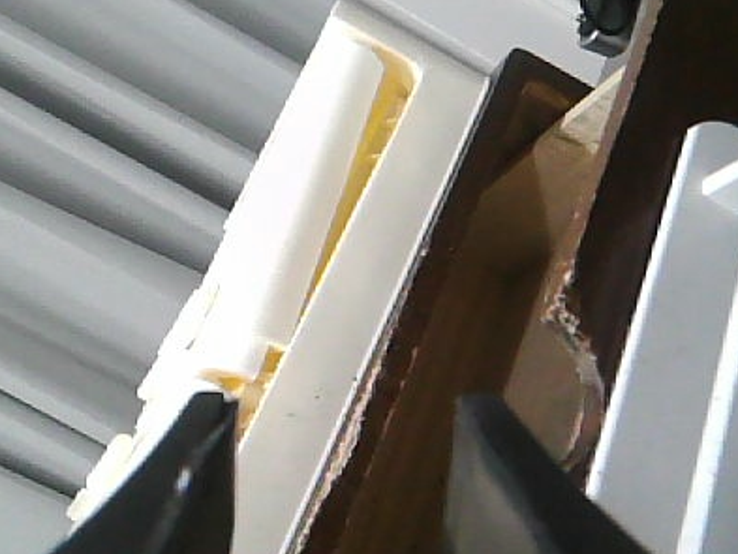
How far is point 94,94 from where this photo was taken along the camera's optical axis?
3.042 ft

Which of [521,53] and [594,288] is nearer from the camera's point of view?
[594,288]

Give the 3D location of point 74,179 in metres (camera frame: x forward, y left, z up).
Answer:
(0.899, 0.290, 0.096)

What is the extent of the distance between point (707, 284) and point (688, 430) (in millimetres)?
40

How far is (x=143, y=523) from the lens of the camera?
0.083 metres

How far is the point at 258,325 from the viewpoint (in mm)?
312

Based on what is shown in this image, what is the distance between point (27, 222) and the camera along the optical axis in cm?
81.9

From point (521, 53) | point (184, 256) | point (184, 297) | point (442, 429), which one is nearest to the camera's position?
point (442, 429)

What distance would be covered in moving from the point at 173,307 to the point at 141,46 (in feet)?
1.143

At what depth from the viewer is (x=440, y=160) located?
354 millimetres

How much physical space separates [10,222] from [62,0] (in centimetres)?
32.7

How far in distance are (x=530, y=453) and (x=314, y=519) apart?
0.662 ft

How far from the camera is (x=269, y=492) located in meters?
0.293

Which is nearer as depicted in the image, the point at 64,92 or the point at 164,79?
the point at 64,92

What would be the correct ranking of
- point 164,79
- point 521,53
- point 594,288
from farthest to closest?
point 164,79
point 521,53
point 594,288

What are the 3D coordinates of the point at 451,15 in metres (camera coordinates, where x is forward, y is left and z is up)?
(1.213, -0.110, 0.348)

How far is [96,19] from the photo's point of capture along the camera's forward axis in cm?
102.0

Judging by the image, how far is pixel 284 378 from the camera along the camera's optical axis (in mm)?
306

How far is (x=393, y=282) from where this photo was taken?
32.9 centimetres

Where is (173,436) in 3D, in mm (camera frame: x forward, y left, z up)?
(97, 20, -16)

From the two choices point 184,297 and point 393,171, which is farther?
point 184,297

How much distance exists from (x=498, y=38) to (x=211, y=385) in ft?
3.304

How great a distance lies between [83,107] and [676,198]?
80.4 centimetres
